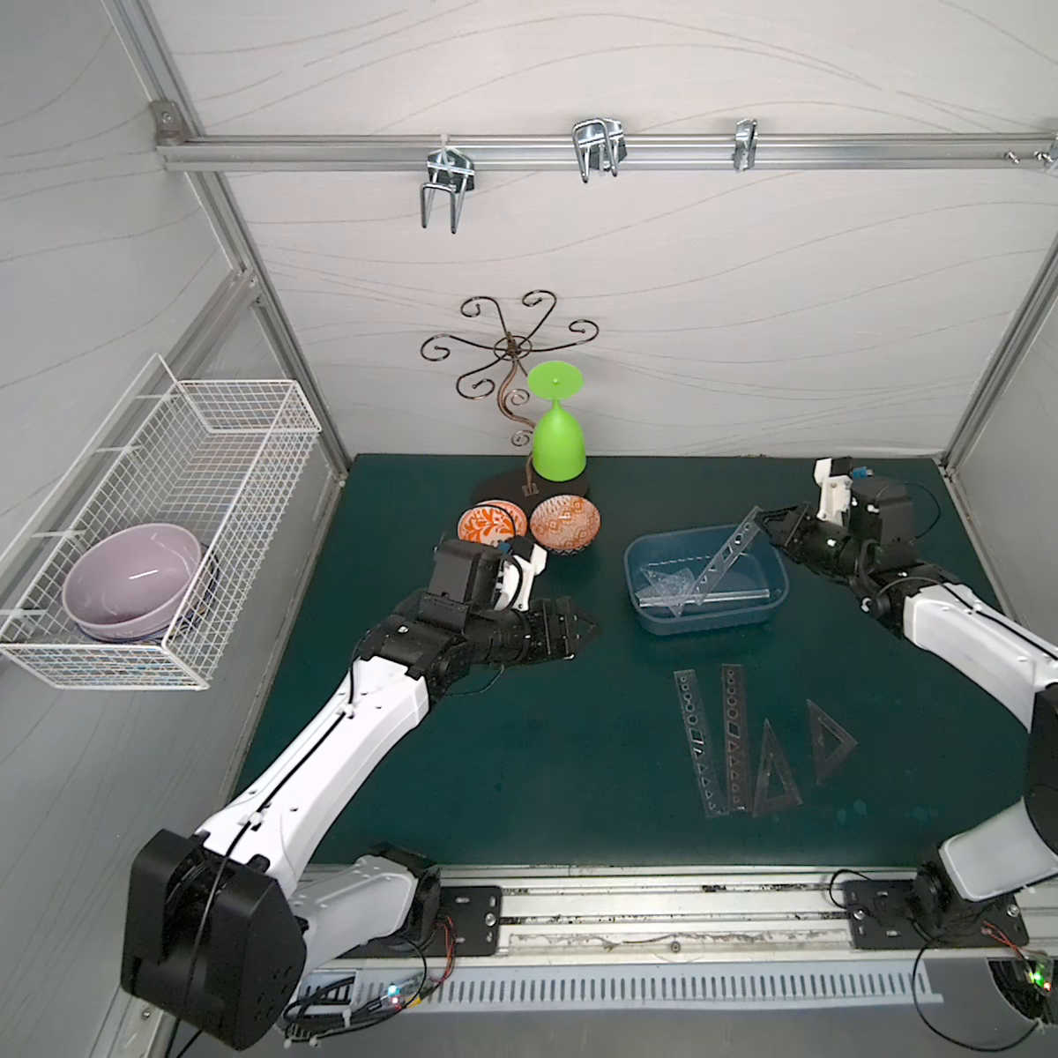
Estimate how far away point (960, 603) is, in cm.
60.2
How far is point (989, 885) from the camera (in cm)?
60.6
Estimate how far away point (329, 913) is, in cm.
51.0
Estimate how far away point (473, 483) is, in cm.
117.4
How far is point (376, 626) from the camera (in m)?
0.596
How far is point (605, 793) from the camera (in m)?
0.852
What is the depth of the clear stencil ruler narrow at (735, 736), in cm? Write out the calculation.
Endpoints: (735, 662), (735, 811)
True size ≈ 20.6 cm
Apparent size = 811 - 662 = 149 px
Focal length ≈ 640 px
Distance = focal length · true size / apparent size = 640 · 20.6 / 149 = 88.5 cm
